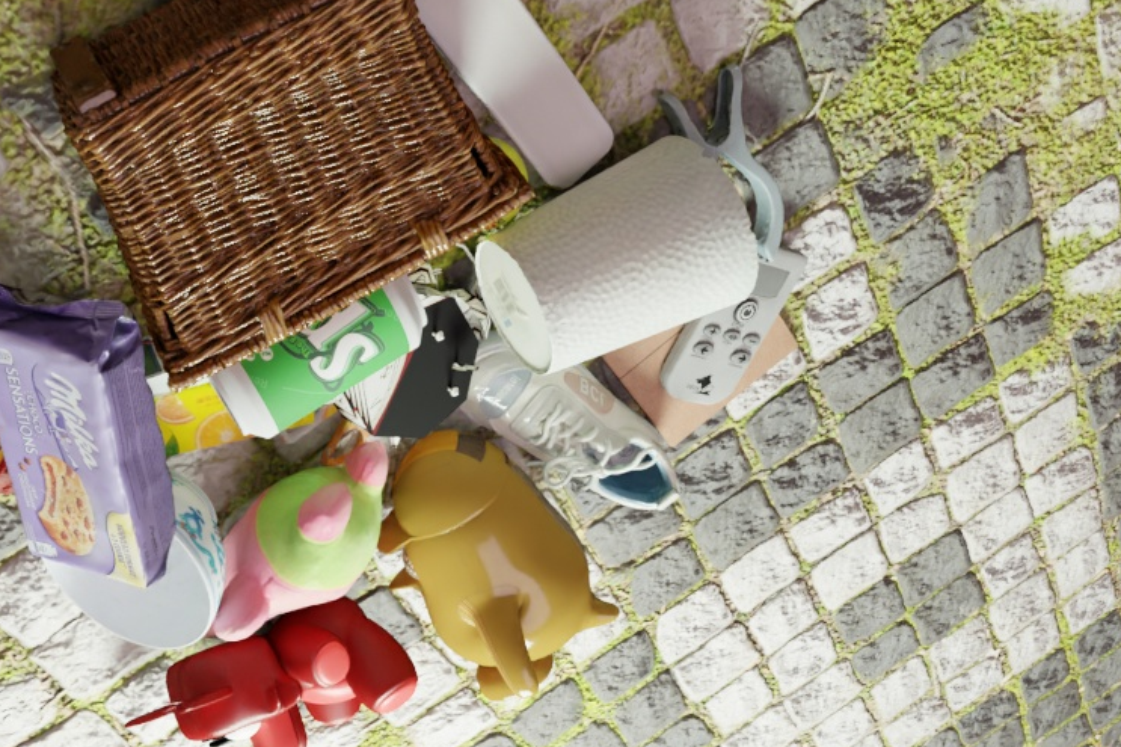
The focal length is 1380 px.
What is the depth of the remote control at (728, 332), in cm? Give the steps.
Edges: (776, 249), (689, 403)
Real span across the line of sight ~ 14.6 cm
Apparent span = sqrt((776 - 689)**2 + (403 - 249)**2) = 177 px
Depth = focal length * real span / apparent span = 1380 * 14.6 / 177 = 113.8 cm
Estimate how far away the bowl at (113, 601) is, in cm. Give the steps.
Edges: (63, 593), (210, 501)
Real span across the line of sight ~ 12.3 cm
Apparent span = sqrt((210 - 63)**2 + (593 - 501)**2) = 173 px
Depth = focal length * real span / apparent span = 1380 * 12.3 / 173 = 98.1 cm
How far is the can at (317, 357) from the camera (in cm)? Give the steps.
Edges: (228, 411), (423, 310)
Real span across the line of sight ~ 14.4 cm
Apparent span = sqrt((423 - 228)**2 + (411 - 310)**2) = 220 px
Depth = focal length * real span / apparent span = 1380 * 14.4 / 220 = 90.3 cm
